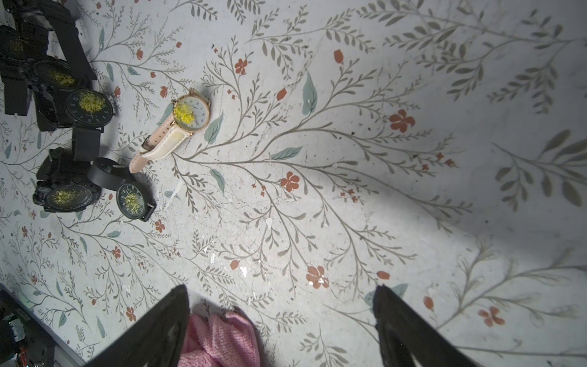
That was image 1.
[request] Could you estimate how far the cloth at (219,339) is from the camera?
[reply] 18.3 cm
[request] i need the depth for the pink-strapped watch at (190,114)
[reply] 18.8 cm
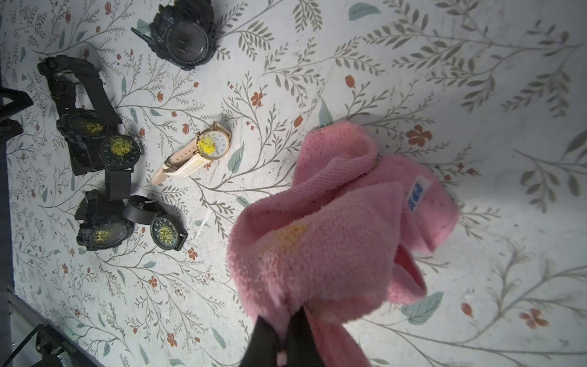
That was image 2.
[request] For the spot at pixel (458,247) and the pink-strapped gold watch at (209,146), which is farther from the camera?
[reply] The pink-strapped gold watch at (209,146)
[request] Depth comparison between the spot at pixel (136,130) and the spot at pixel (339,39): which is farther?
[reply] The spot at pixel (136,130)
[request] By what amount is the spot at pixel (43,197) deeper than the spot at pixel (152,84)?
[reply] 14.0 cm
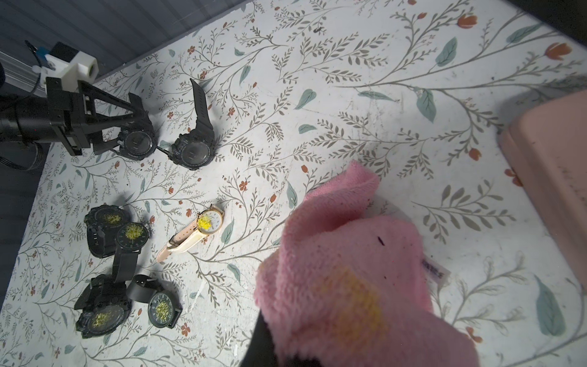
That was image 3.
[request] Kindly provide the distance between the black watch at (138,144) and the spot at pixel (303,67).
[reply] 29.3 cm
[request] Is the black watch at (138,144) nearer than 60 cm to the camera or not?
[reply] Yes
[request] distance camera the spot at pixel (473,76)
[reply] 19.5 cm
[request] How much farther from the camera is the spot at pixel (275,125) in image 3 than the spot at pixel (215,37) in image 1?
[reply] 8.1 cm
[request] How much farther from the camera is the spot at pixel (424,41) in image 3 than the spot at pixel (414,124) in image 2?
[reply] 7.2 cm
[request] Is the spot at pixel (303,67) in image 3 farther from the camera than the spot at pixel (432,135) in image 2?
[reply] Yes
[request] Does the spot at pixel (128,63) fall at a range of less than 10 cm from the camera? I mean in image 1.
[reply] No
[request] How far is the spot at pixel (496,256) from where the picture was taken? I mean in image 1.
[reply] 12.7 cm
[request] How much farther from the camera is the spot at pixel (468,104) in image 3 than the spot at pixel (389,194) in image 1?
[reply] 4.4 cm
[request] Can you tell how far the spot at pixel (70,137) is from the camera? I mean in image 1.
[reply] 29.1 cm
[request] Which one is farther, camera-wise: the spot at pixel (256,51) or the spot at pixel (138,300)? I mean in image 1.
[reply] The spot at pixel (138,300)
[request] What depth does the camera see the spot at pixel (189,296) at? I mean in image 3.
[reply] 26.8 cm
